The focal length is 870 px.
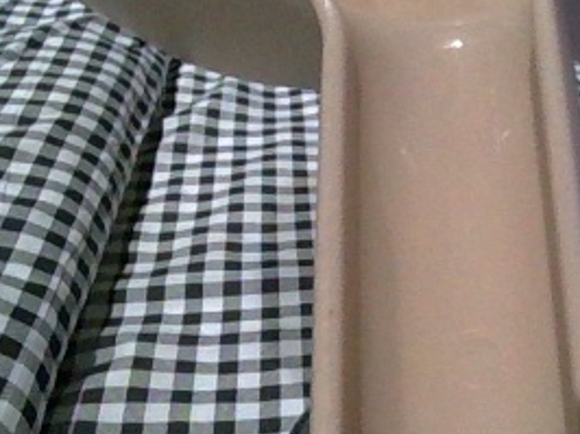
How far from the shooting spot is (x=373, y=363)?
90mm

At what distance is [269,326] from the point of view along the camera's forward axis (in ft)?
1.527

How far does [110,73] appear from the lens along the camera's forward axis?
59.9 cm

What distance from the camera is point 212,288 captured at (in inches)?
19.38

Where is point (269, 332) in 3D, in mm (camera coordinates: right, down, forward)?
(-10, 61, 461)

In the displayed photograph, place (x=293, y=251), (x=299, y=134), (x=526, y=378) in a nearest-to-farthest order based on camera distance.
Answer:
(x=526, y=378)
(x=293, y=251)
(x=299, y=134)

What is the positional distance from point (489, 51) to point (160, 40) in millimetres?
58

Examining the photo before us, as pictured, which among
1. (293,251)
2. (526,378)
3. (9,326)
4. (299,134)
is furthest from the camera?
(299,134)

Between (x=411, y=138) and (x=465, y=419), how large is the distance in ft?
0.121

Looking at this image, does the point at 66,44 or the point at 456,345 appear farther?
the point at 66,44

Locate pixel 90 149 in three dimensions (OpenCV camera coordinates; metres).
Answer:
(-0.114, -0.039, 0.519)

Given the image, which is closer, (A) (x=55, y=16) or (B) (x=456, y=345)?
(B) (x=456, y=345)

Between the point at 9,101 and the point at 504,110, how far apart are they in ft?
1.548

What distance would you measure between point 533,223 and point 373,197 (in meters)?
0.019

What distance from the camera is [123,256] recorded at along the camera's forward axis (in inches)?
20.78

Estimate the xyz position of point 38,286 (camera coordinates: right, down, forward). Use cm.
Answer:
(-11.4, 3.2, 40.8)

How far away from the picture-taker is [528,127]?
0.102 metres

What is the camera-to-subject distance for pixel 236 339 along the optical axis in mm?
457

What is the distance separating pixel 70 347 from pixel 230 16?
35.6 centimetres

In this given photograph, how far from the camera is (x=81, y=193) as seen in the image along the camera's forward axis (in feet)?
1.586

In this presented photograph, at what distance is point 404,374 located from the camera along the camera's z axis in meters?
0.090

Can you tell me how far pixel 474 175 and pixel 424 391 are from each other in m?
0.028

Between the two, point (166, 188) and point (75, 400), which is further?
point (166, 188)
